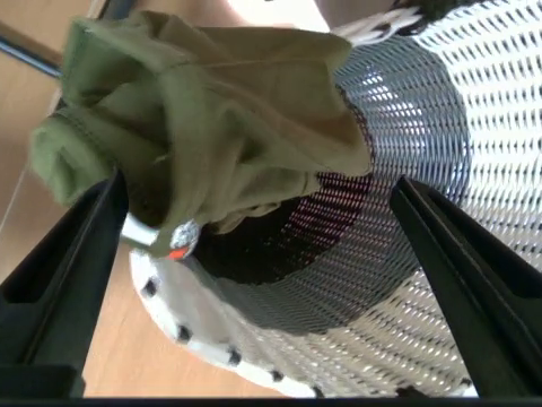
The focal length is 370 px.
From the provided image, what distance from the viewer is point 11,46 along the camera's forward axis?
0.446 metres

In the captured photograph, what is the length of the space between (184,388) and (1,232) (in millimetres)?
441

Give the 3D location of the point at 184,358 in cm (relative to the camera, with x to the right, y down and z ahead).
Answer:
(-16.6, 29.8, 68.6)

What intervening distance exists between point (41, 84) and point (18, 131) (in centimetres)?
7.4

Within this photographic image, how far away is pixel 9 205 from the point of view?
0.493 metres

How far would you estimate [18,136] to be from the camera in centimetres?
48.0

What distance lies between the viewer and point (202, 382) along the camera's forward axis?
72.2cm

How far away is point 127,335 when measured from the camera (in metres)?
0.619

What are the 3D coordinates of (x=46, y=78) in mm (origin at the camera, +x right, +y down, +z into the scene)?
(-317, -177, 486)

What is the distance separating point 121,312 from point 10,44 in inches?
17.20

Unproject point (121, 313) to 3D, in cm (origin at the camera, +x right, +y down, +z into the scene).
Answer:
(-25.8, 19.0, 60.7)

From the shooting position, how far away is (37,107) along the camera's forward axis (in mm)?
487

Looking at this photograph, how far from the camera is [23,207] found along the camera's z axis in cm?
50.3

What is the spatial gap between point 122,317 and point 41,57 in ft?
1.395

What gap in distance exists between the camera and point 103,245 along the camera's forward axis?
0.119 m

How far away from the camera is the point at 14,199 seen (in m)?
0.494
